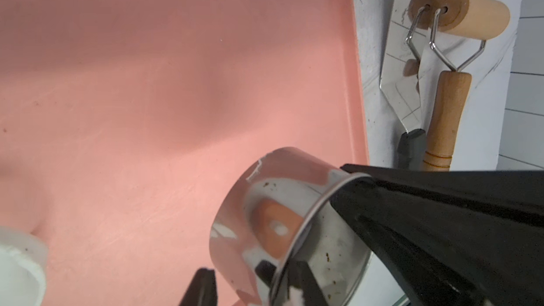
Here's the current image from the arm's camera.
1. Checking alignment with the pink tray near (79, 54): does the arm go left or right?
Left
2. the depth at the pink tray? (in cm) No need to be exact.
15 cm
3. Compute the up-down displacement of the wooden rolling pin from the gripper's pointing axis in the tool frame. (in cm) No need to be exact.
Up by 4 cm
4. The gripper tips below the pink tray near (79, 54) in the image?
Yes
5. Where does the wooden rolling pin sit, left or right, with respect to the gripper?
Right
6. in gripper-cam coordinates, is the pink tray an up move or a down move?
Up
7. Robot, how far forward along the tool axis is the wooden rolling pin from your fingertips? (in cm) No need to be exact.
21 cm
